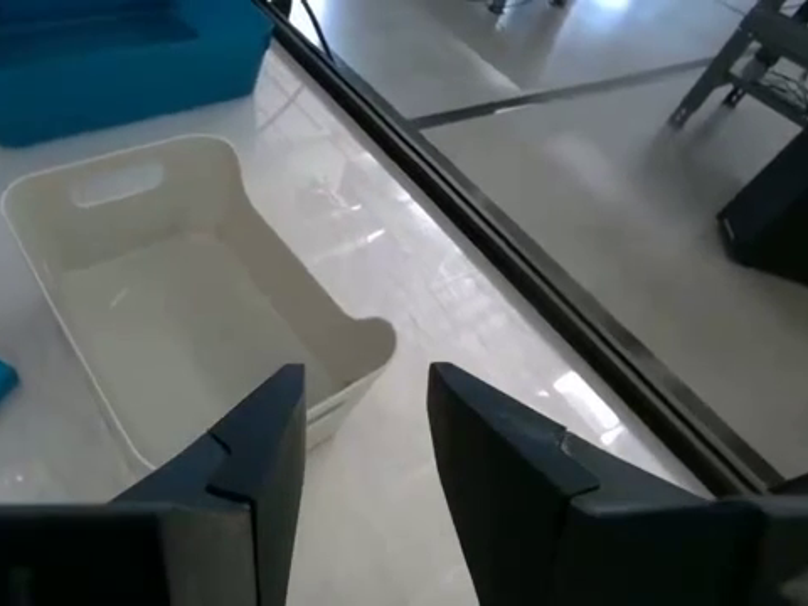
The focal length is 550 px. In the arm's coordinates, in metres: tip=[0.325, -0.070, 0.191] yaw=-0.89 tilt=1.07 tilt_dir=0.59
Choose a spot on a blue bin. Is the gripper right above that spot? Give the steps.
Blue bin: pixel (98, 61)
Where the gripper would land: (277, 603)
Gap right in the image: about -0.159 m
Gap up in the image: about 0.327 m
Image right, in the arm's axes = (cos(yaw), sin(yaw)) = (cos(-0.89), sin(-0.89)) = (0.629, -0.777)
Image up, in the arm's axes = (-sin(yaw), cos(yaw)) = (0.777, 0.629)
Move = gap right * image right + gap up * image up = -0.159 * (0.629, -0.777) + 0.327 * (0.777, 0.629) = (0.154, 0.329) m
Goal = tip + move = (0.325, -0.070) + (0.154, 0.329) = (0.479, 0.259) m
Length of the move = sqrt(0.154^2 + 0.329^2) = 0.363 m
Lined up (within 0.02 m)? 0.363 >= 0.02, so no
